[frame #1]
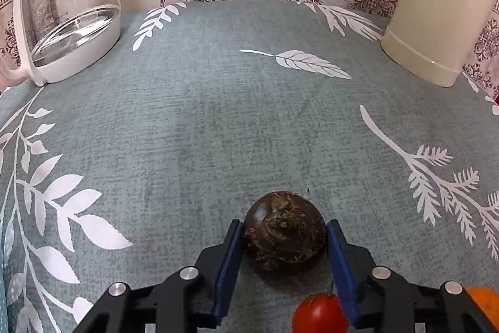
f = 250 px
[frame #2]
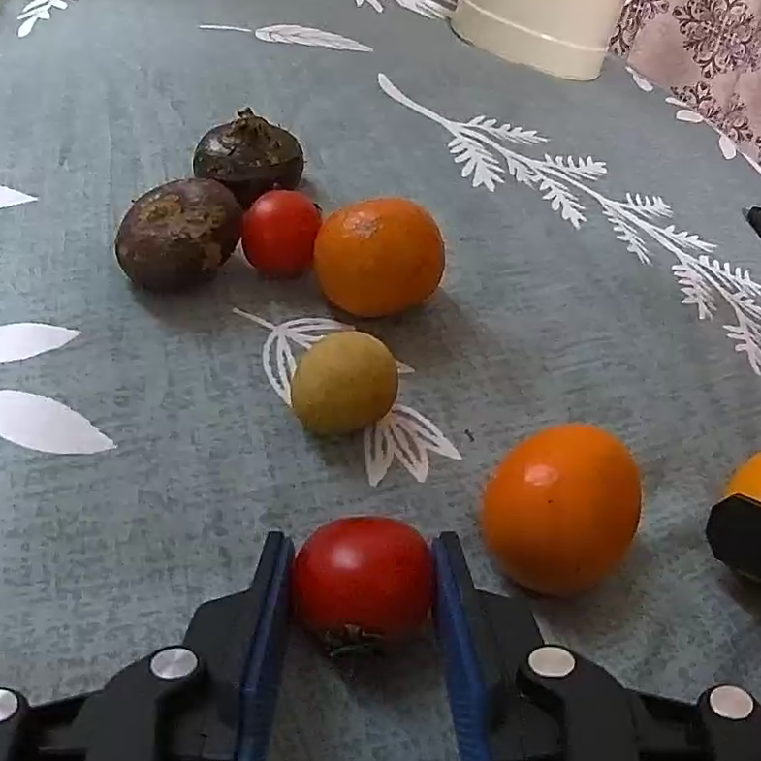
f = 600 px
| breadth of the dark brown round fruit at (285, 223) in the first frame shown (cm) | 4 |
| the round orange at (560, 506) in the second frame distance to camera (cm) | 12 |
